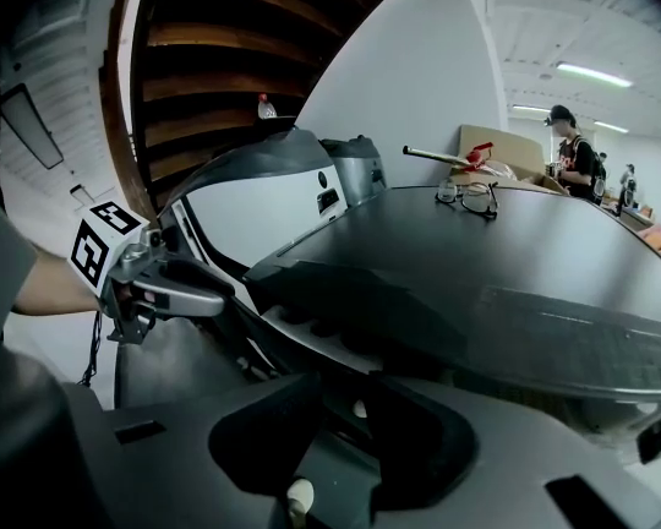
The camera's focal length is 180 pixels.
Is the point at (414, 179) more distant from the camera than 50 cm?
Yes
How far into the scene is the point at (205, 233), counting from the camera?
47.2 cm
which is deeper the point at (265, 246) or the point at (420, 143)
The point at (420, 143)
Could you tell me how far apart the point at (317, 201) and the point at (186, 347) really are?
189.7 cm
